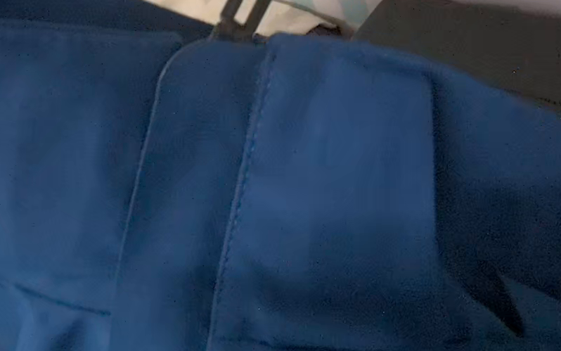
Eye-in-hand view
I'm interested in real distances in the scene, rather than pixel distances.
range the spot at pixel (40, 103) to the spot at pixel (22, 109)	0.4 cm
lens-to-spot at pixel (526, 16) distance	31.8 cm
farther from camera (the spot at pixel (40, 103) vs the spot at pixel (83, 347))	the spot at pixel (83, 347)
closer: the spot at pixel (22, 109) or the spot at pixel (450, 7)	the spot at pixel (22, 109)
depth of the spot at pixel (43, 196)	9.7 cm
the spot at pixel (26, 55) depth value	8.4 cm
